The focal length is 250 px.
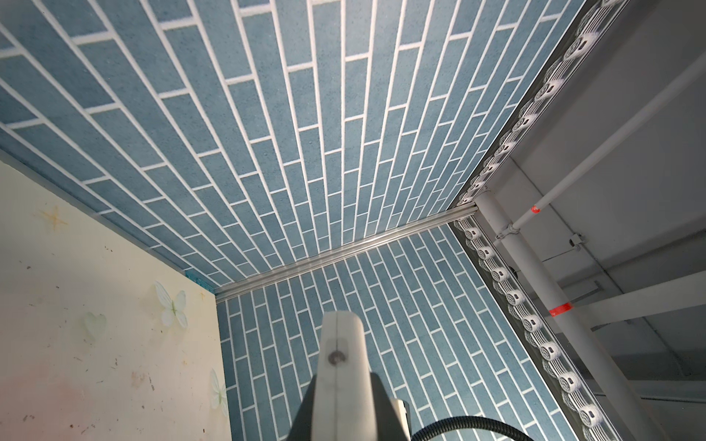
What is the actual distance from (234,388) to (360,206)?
1.940 feet

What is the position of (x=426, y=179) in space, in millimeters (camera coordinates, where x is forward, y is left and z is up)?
(676, -227, 155)

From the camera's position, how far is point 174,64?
287mm

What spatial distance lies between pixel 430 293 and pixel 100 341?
76.5cm

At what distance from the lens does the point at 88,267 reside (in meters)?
0.346

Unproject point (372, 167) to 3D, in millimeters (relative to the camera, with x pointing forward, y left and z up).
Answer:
(553, -64, 154)

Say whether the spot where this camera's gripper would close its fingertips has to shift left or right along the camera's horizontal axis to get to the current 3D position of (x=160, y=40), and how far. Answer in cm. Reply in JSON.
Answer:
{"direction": "left", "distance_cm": 19.6}

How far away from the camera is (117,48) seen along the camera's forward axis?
261 mm

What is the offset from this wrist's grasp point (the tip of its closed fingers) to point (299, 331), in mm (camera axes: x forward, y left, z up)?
(665, 133, -208)

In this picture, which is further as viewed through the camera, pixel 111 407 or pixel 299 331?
pixel 299 331

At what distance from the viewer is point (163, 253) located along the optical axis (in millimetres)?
558

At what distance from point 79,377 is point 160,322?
177 millimetres

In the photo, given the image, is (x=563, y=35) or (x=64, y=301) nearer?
(x=64, y=301)

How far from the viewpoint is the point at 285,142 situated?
0.424 meters

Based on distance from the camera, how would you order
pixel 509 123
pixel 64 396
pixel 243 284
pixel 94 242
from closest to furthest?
1. pixel 64 396
2. pixel 94 242
3. pixel 509 123
4. pixel 243 284

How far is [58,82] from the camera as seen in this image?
0.267 m

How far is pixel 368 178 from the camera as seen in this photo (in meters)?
0.582

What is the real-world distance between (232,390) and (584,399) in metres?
0.967

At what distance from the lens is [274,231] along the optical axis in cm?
63.9

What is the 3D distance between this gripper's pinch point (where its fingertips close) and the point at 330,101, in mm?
390

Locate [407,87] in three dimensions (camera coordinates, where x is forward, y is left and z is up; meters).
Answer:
(0.412, -0.108, 0.239)

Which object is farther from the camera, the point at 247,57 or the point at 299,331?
the point at 299,331

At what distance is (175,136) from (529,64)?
2.017ft

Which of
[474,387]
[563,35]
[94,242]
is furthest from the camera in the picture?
[474,387]

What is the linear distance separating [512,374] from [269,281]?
0.762m

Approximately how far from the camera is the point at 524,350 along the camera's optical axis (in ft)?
2.365

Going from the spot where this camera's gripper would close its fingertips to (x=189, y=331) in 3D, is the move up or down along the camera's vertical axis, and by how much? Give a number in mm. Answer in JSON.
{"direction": "down", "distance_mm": 136}
